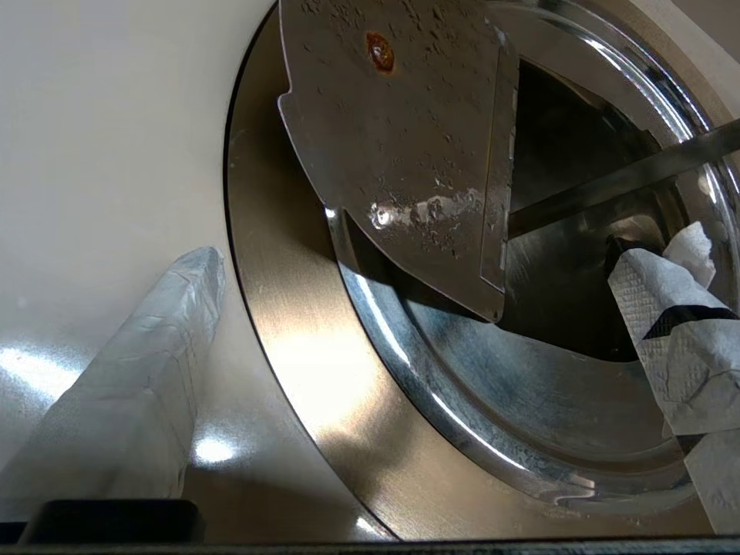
<question>distance camera point (584, 94)</question>
<answer>about 0.242 meters</answer>
<question>Straight-line distance, point (397, 372) to point (300, 489)?</question>
<answer>about 0.047 meters</answer>
<question>I need to know: is point (138, 206) over 0.08 meters from the camera?</question>
<answer>yes</answer>
<question>Camera distance of point (397, 372)?</question>
<answer>about 0.166 meters</answer>
<question>Give an estimate of the distance between point (488, 467) and point (547, 348).</question>
<answer>about 0.050 meters</answer>
<question>How do point (18, 211) and point (547, 348) compare, which is closer to the camera?</question>
<answer>point (18, 211)</answer>
<question>How far does the camera sit from point (300, 489)?</question>
<answer>about 0.144 meters</answer>
<question>Depth estimate for point (488, 467), please.</question>
<answer>about 0.167 meters</answer>
